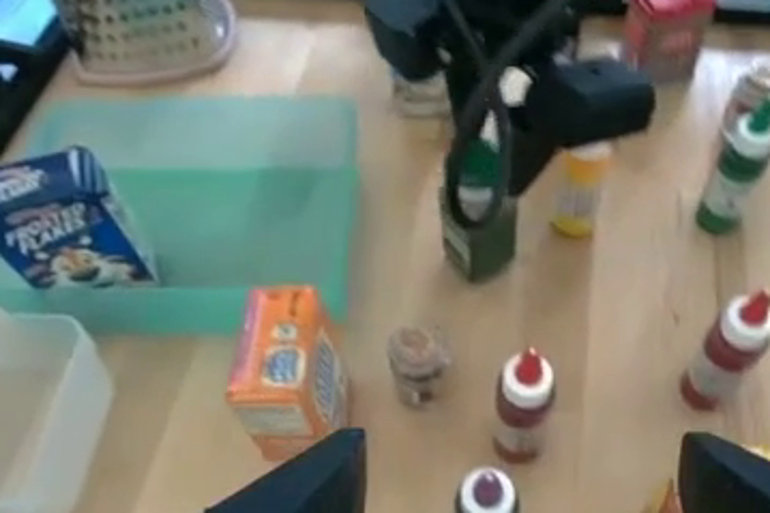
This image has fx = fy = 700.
| depth to the orange carton at (286, 389) | 35.2 cm |
| the orange carton at (286, 389) horizontal offset from tool tip | left by 9.7 cm |
